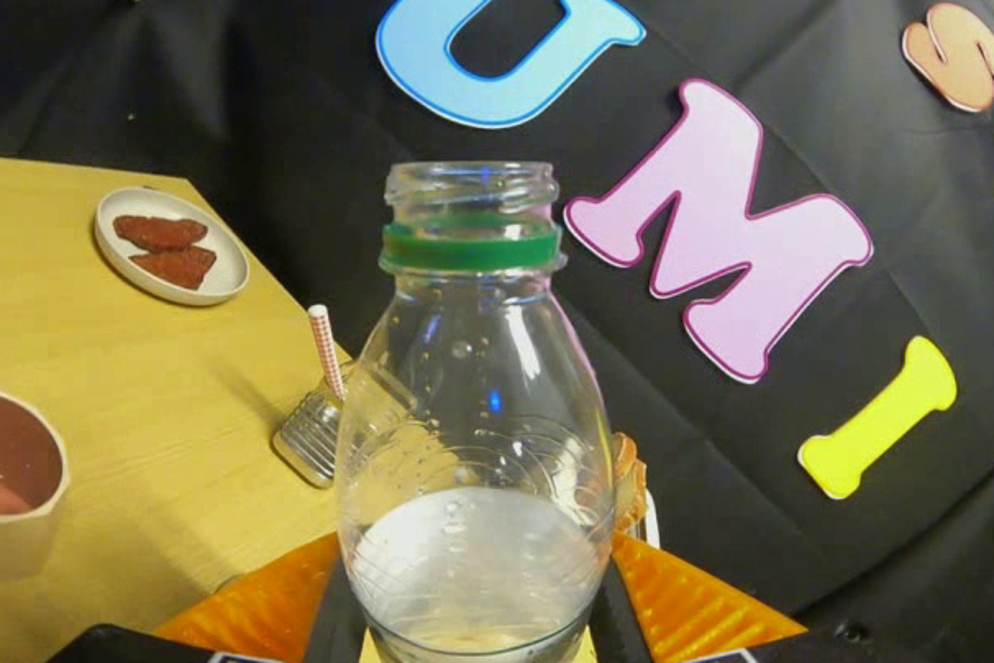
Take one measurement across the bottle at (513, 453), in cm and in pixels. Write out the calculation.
Real size ≈ 5.4 cm
Endpoints: (337, 453), (612, 453)
Size in the image = 612 − 337 = 275 px
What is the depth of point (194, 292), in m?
0.556
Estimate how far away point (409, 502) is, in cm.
9.4
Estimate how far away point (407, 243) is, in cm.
9.2
